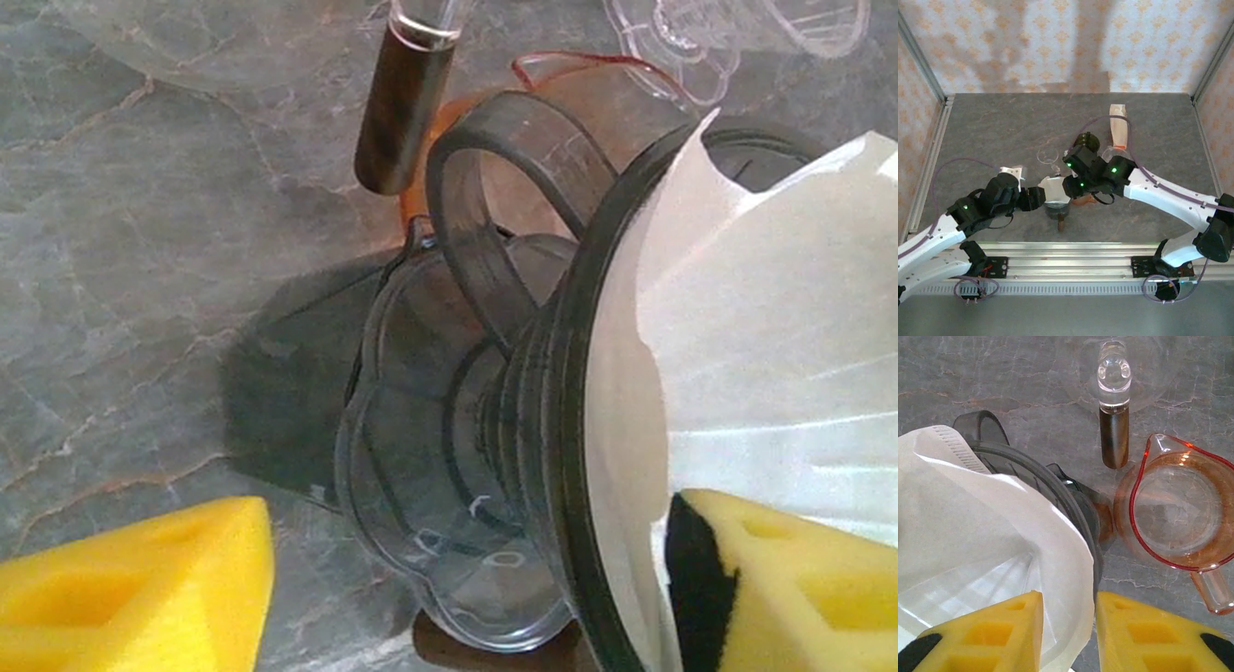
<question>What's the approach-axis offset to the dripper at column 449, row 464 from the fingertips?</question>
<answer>5.5 cm</answer>
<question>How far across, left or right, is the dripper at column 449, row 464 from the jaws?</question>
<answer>left 0.4 cm</answer>
